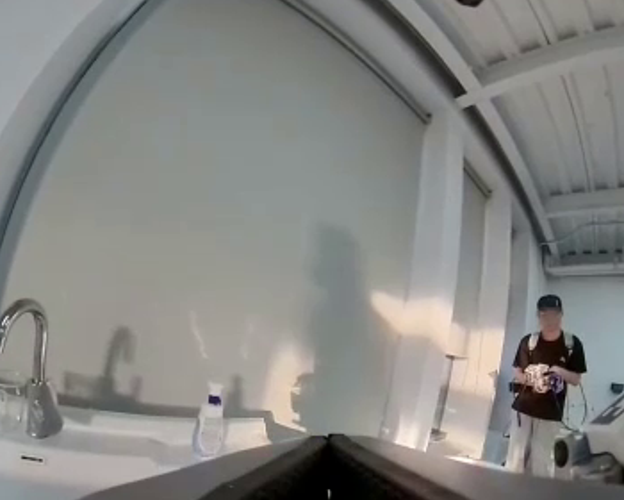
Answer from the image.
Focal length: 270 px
Operator: Can you tell how far the person at pixel (544, 391) is from the camera in meters? Return JSON.
Robot: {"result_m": 1.080}
Operator: How far would I have to move to get from the spot at pixel (368, 163) to the person at pixel (544, 391) in a straight line in meters? Return JSON.
Robot: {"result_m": 1.583}
Operator: What's the front-to-back distance from the spot at pixel (355, 247) to the spot at pixel (526, 290), relative to the camera in meters? Return JSON.
Robot: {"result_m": 1.066}
Operator: Please report the distance between the lens and the spot at pixel (314, 365). In meters, please. Return JSON.
Robot: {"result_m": 0.882}
Operator: Which one is more distant from the lens: the spot at pixel (157, 188) or the spot at pixel (350, 147)? Return JSON.
Robot: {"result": "spot at pixel (350, 147)"}
